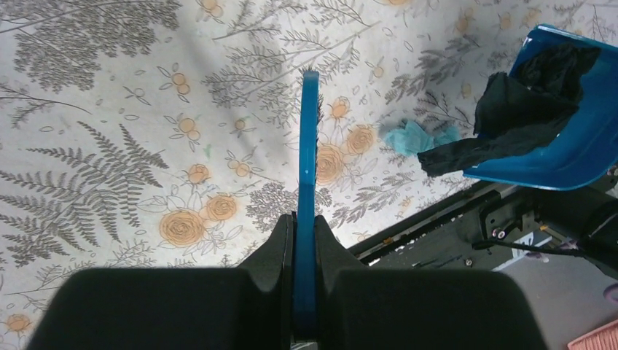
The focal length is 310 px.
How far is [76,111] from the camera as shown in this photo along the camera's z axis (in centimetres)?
23.4

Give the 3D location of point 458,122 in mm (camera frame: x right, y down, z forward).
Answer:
(156, -58, 327)

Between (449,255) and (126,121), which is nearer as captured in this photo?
(126,121)

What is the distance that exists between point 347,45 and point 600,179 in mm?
392

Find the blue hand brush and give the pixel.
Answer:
[309,146]

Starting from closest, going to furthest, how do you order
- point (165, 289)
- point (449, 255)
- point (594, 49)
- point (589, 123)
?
point (165, 289), point (594, 49), point (589, 123), point (449, 255)

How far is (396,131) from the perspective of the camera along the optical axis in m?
0.310

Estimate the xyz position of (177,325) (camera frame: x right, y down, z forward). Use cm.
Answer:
(-1.3, 1.5, 3.1)

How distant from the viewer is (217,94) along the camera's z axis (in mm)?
255

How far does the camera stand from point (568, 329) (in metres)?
0.560

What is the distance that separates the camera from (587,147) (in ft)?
0.904

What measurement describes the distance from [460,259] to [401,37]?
0.951ft

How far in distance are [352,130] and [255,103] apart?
3.73 inches

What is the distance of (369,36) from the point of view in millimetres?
269

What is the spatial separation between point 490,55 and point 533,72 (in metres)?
0.092

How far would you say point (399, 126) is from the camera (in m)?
0.311

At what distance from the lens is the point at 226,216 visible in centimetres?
30.1

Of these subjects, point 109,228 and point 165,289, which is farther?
point 109,228
